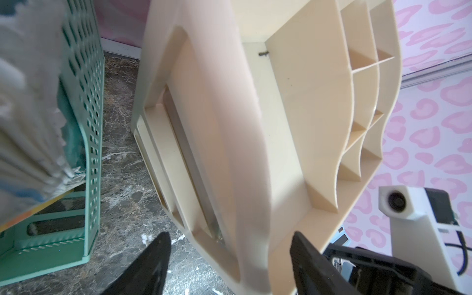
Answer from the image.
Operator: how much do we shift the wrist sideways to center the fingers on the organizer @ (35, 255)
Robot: 0.217 m left to line up with the organizer @ (35, 255).
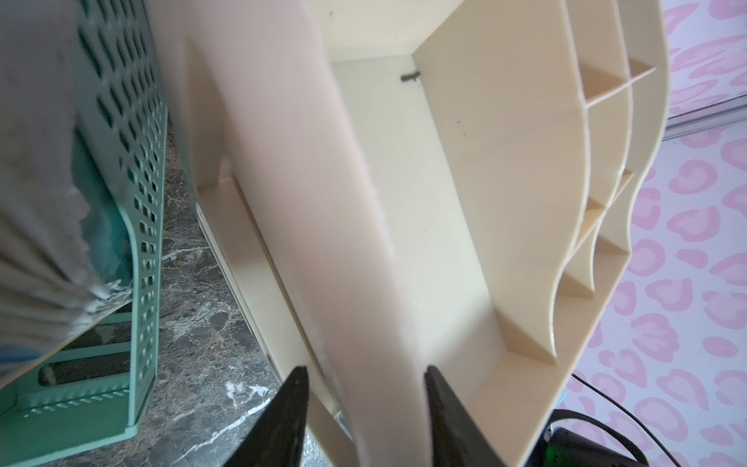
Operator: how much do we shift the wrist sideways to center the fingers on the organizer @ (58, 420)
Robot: 0.206 m left to line up with the organizer @ (58, 420).
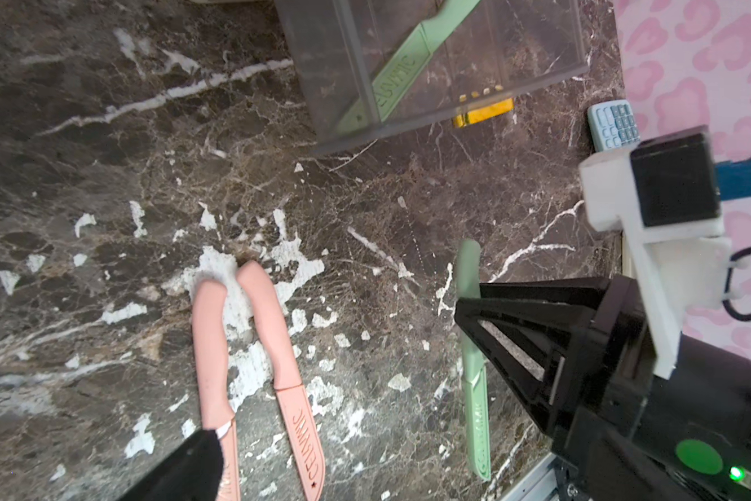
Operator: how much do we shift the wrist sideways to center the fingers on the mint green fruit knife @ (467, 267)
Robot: 0.040 m right to line up with the mint green fruit knife @ (467, 267).
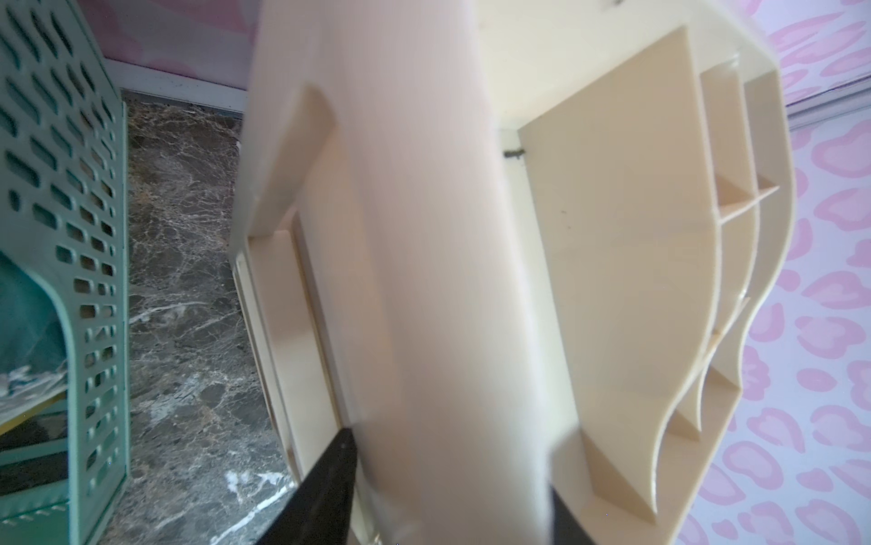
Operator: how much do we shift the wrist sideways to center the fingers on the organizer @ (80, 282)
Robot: 0.176 m left to line up with the organizer @ (80, 282).
